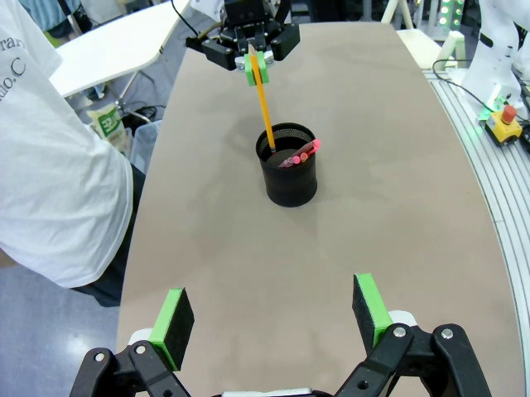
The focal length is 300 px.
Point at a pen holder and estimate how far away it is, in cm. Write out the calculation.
Location: (291, 186)
Edges: (284, 123), (288, 206)
Size in pixels = sqrt((288 - 284)^2 + (206 - 123)^2) = 83 px
Real size: about 12.3 cm
Distance = focal length * real size / size in pixels = 300 * 12.3 / 83 = 44.5 cm
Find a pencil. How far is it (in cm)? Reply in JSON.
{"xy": [251, 49], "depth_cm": 34.7}
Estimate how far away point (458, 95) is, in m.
0.713
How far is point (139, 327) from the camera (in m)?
0.398
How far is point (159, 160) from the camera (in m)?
0.559
